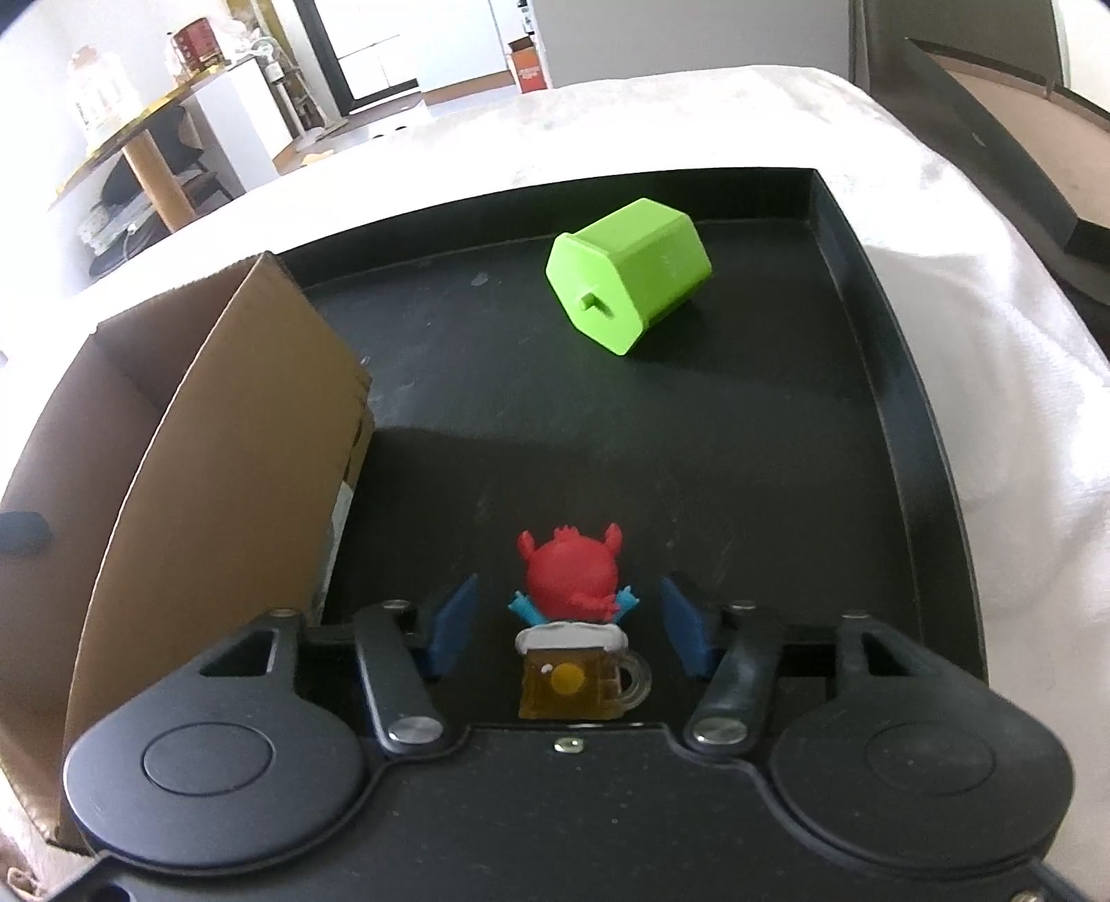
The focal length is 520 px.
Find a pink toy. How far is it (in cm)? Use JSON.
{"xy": [572, 571], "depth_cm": 12.2}
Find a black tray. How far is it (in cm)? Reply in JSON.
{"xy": [761, 449], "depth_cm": 17.3}
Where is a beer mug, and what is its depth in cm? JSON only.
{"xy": [576, 662], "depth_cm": 11.3}
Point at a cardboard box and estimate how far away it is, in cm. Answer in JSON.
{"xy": [191, 455], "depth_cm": 10.9}
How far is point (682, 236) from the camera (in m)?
0.19
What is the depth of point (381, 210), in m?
0.39
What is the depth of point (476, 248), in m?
0.28
